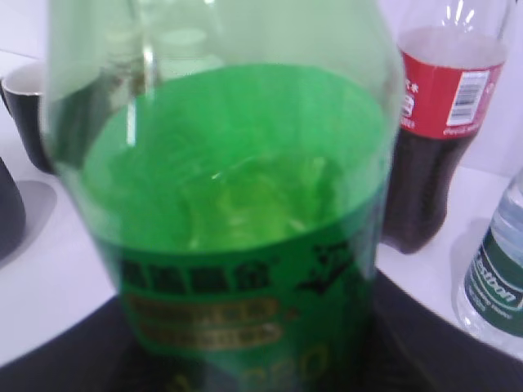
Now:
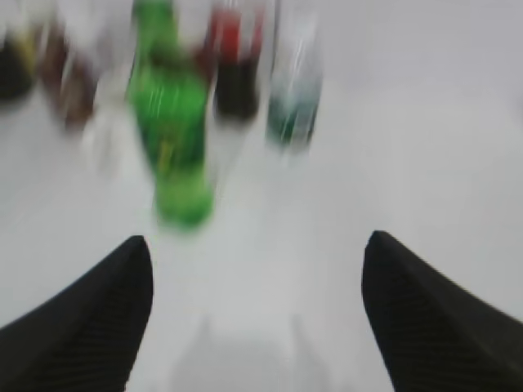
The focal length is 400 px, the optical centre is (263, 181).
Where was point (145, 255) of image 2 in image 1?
on the gripper
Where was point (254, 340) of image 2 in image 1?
out of view
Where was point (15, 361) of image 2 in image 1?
on the gripper
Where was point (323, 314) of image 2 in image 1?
out of view
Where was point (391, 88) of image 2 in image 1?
out of view
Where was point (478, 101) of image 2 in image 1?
out of view
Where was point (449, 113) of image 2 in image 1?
out of view
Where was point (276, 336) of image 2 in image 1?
out of view
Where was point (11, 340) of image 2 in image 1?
on the gripper
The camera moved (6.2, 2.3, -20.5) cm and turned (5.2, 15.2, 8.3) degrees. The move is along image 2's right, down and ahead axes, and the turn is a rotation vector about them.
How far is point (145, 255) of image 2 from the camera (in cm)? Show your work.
Same point in image 1: it moves with the camera, so can't triangulate
Depth ≈ 11.4 cm
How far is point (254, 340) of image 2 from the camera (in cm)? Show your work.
Same point in image 1: out of view, so can't triangulate
Depth ≈ 35.6 cm
